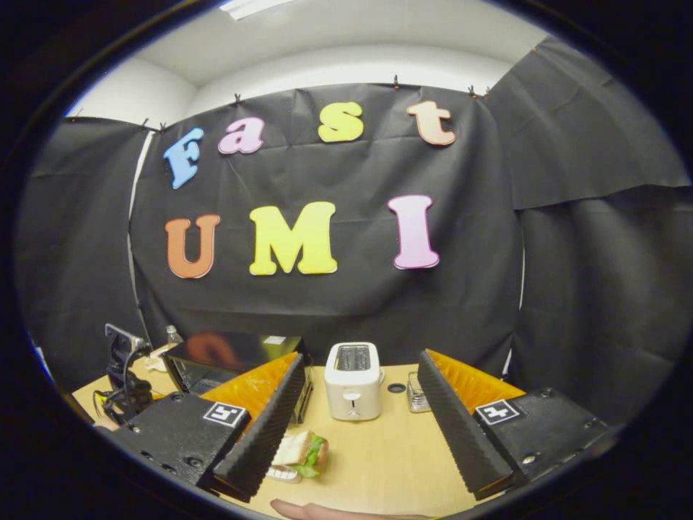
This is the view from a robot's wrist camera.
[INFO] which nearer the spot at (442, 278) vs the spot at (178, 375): spot at (178, 375)
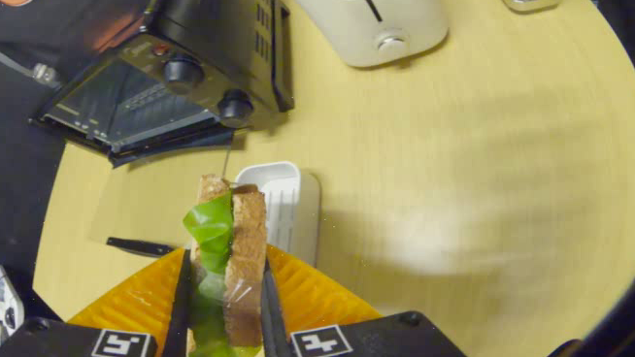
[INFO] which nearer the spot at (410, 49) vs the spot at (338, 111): spot at (410, 49)
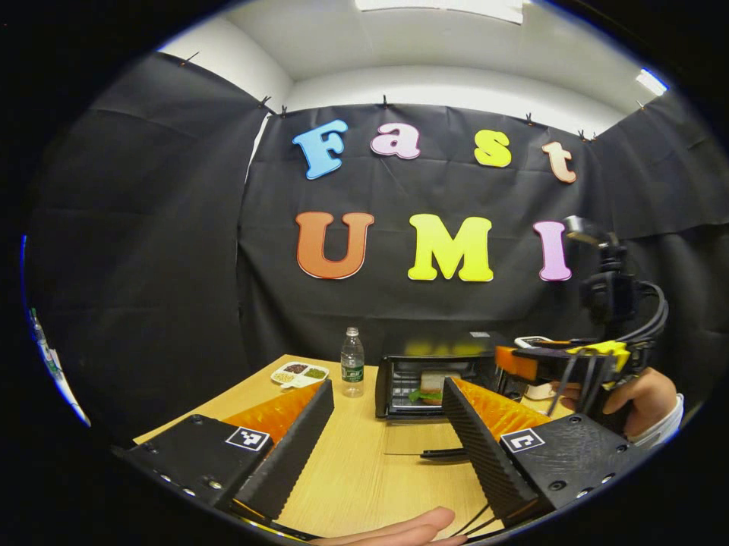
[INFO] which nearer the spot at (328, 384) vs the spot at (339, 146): spot at (328, 384)
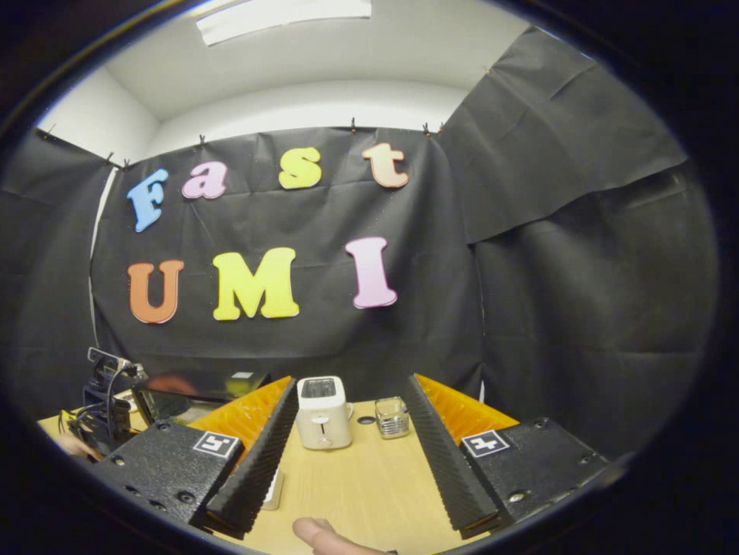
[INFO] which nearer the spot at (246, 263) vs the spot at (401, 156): spot at (246, 263)
